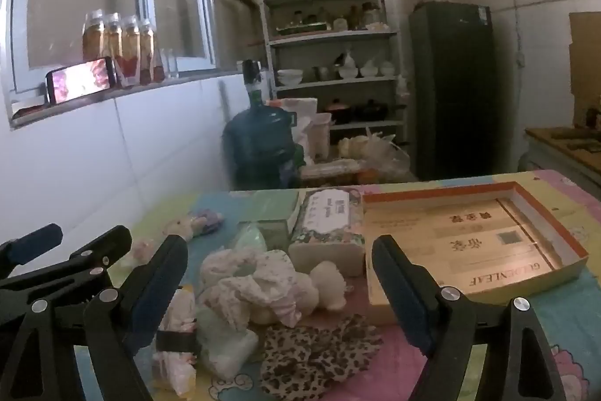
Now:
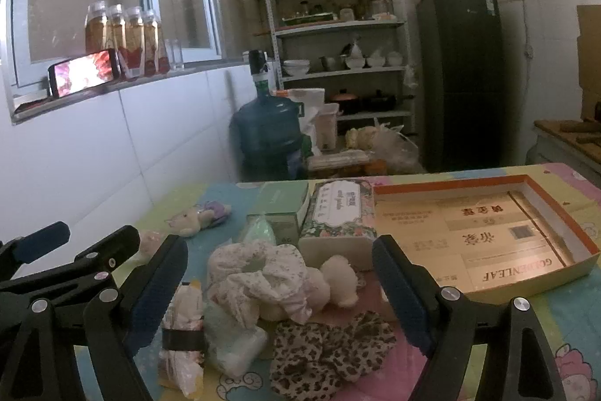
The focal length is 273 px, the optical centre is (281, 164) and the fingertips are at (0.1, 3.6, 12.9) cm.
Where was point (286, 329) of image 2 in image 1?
[276, 332]
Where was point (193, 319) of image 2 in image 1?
[186, 322]
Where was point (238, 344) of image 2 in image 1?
[229, 346]
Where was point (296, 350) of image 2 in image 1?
[286, 352]
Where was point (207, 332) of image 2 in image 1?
[199, 335]
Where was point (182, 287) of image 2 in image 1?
[177, 290]
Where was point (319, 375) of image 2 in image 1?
[307, 376]
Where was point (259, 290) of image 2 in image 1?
[249, 293]
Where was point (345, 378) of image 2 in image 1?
[333, 378]
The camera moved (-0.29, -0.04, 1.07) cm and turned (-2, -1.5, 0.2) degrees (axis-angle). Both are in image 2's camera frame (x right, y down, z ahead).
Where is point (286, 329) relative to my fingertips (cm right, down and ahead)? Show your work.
Match in image 1: (276, 332)
Lens distortion: too large to triangulate
Depth by eye ~ 21.3 cm
Right of the camera ~ 0.4 cm
Down from the camera ~ 14.8 cm
Offset = (right, down, depth) - fingertips = (0.4, 14.8, 21.3) - (0.1, 3.6, 12.9) = (0.3, 11.2, 8.4) cm
If I closed now, would that point be between the fingertips? no
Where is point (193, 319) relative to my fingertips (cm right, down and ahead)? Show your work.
Match in image 1: (186, 322)
Lens distortion: too large to triangulate
Depth by eye ~ 19.7 cm
Right of the camera ~ -7.6 cm
Down from the camera ~ 13.3 cm
Offset = (right, down, depth) - fingertips = (-7.6, 13.3, 19.7) - (0.1, 3.6, 12.9) = (-7.7, 9.7, 6.8) cm
If I closed now, would that point be between the fingertips? no
